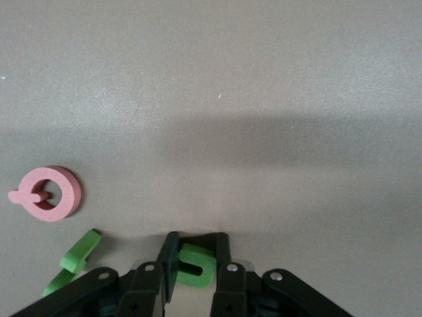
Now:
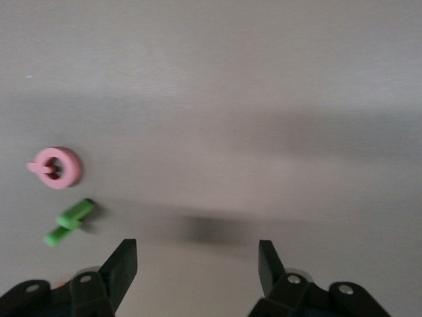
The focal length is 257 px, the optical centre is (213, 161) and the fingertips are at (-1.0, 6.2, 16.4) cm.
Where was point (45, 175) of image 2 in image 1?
[34, 205]
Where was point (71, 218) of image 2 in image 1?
[77, 257]
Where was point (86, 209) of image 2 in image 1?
[93, 244]
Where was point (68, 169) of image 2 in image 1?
[64, 193]
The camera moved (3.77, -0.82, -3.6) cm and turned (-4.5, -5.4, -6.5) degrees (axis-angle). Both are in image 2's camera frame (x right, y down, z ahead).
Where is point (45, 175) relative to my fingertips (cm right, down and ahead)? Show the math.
In image 1: (34, 205)
Lens distortion: small
With the camera's turn undone = (34, 205) rotated by (4.5, 5.4, 6.5) degrees = (67, 165)
Disparity in x = 67 - 45 = 22 px
Pixels from centre = 67 - 213 = -146 px
Depth = (focal length * move right - pixels from centre * move ahead) / disparity = (257 * 3.77 - (-146) * (-3.6)) / 22 = (968.89 - 525.6) / 22 = 443.29 / 22 = 20.1 cm
Right of the camera ≈ -13.3 cm
Down from the camera ≈ 1.1 cm
From the fingertips = (right, down, depth) - fingertips = (-13.3, 1.1, 20.1) - (-1.0, 6.2, 16.4) = (-12.3, -5.1, 3.7) cm
Between the fingers? no
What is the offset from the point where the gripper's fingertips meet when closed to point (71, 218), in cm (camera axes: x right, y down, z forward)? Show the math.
In image 1: (77, 257)
Lens distortion: small
With the camera's turn undone = (77, 257) rotated by (4.5, 5.4, 6.5) degrees = (101, 217)
Disparity in x = 101 - 71 = 30 px
Pixels from centre = 101 - 213 = -112 px
Depth = (focal length * move right - pixels from centre * move ahead) / disparity = (257 * 3.77 - (-112) * (-3.6)) / 30 = (968.89 - 403.2) / 30 = 565.69 / 30 = 18.9 cm
Right of the camera = (x - centre x) * depth / focal length = (71 - 213) * 18.9 / 257 = -10.4 cm
Down from the camera = (y - centre y) * depth / focal length = (218 - 161) * 18.9 / 257 = 4.2 cm
From the fingertips = (right, down, depth) - fingertips = (-10.4, 4.2, 18.9) - (-1.0, 6.2, 16.4) = (-9.4, -2.0, 2.5) cm
Between the fingers? no
